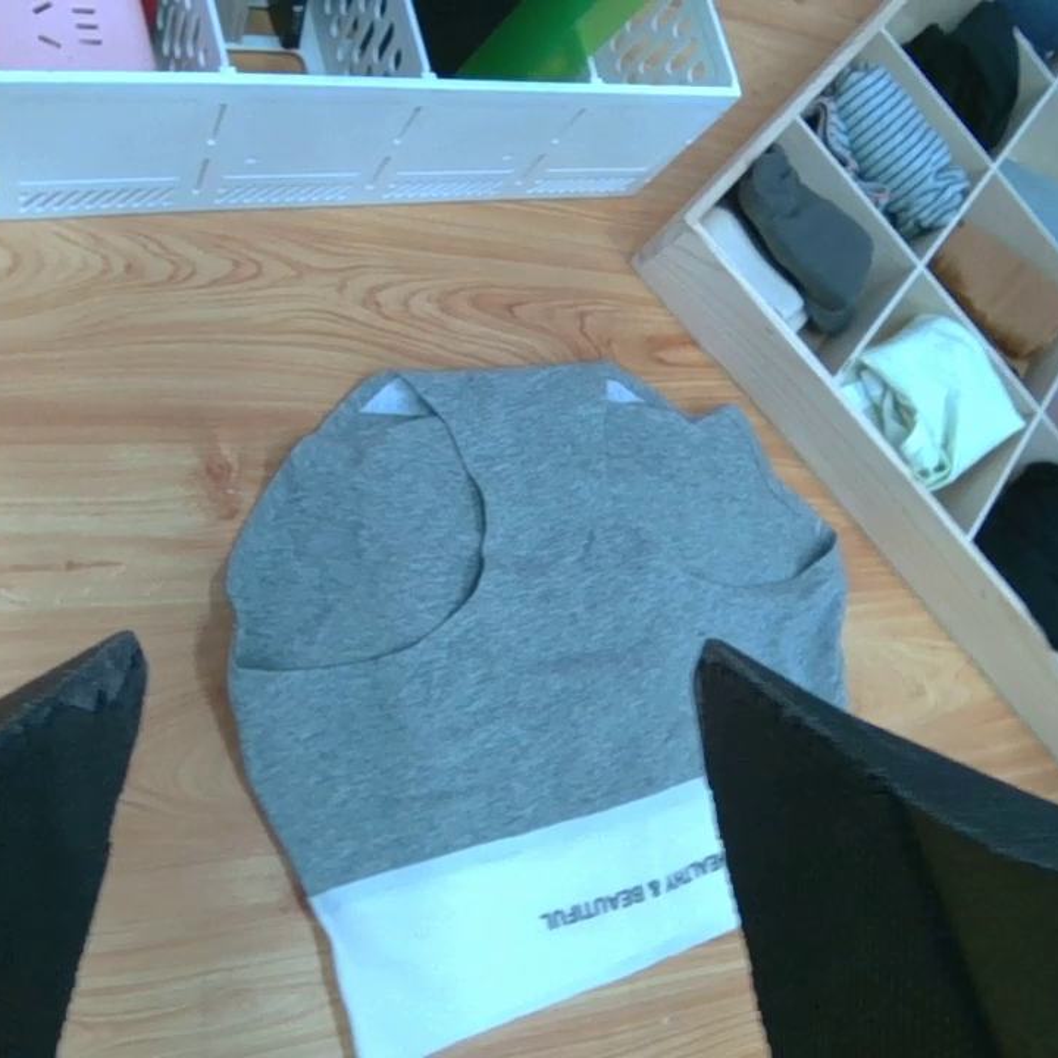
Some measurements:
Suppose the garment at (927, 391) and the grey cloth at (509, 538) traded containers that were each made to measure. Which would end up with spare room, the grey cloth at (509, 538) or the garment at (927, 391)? The garment.
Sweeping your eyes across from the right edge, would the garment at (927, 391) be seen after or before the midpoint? Before.
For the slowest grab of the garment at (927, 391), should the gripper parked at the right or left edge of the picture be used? Left.
